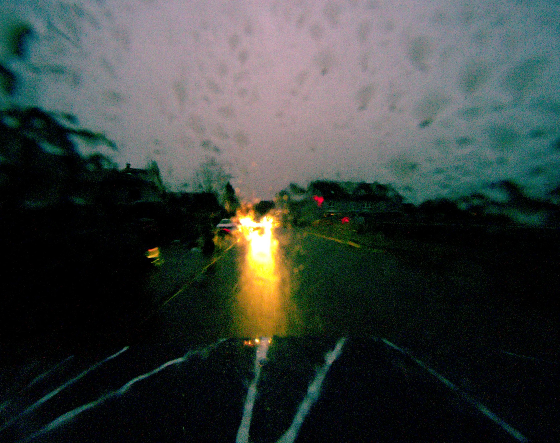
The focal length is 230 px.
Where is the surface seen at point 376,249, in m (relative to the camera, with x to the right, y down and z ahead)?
(4.24, 1.25, 10.51)

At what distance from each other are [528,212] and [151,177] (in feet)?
155

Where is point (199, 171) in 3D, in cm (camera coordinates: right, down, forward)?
(-458, -283, 1297)

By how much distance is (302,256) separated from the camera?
33.2 ft

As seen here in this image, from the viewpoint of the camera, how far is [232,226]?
69.8 feet

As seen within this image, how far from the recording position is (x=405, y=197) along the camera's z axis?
62.1 meters

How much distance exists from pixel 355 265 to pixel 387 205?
2319 inches

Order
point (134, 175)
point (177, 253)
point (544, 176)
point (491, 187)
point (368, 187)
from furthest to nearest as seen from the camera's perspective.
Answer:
point (368, 187), point (134, 175), point (491, 187), point (544, 176), point (177, 253)

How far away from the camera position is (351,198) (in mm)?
56828

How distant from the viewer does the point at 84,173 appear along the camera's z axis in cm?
1917

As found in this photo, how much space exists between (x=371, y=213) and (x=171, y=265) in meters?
51.6

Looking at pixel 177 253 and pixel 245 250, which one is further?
pixel 245 250

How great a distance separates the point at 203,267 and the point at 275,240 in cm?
953

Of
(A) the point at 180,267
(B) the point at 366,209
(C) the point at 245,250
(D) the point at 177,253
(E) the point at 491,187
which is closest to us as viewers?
(A) the point at 180,267

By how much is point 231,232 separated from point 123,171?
28.1m

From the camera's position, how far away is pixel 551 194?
16085 millimetres

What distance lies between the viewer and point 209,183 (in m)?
12.9

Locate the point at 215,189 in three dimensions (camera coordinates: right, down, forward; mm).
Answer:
(-3696, -1835, 13081)

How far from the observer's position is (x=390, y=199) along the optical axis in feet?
202

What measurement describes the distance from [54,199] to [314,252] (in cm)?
1936

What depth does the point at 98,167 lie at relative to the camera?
68.6 feet

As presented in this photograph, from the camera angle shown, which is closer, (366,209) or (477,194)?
(477,194)

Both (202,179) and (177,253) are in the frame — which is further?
(202,179)
